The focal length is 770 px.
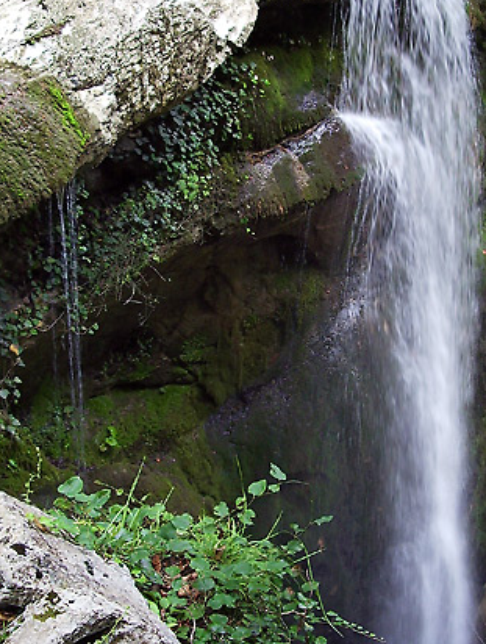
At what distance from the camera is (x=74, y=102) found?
406 cm

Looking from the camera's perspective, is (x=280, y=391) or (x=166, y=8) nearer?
(x=166, y=8)

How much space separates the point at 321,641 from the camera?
397 centimetres

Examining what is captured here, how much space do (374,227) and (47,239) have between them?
2560 mm

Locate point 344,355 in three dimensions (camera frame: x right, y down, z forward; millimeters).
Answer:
(785, 256, 5918)

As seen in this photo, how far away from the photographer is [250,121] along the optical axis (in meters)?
5.25

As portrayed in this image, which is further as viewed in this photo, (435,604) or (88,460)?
(435,604)

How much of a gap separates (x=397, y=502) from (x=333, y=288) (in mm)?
1828

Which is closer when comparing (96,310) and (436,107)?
(96,310)

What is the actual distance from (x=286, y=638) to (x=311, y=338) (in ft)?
8.00

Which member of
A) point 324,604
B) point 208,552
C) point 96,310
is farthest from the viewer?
point 324,604

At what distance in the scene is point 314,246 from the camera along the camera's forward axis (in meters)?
5.73

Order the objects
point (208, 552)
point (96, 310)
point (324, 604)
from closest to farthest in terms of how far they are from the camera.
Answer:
point (208, 552) < point (96, 310) < point (324, 604)

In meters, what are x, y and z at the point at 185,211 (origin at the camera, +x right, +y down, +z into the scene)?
(-0.37, -0.71, 4.95)

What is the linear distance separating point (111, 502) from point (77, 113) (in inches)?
96.4

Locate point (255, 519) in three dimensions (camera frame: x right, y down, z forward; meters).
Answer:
(0.10, 1.42, 5.62)

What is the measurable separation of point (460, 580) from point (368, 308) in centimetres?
268

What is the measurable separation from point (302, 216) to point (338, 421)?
5.21 ft

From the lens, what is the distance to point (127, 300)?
4.92 meters

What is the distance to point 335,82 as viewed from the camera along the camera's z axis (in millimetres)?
5640

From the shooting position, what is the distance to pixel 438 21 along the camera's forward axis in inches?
240

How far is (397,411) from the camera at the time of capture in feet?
20.2

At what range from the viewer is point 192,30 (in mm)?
4541
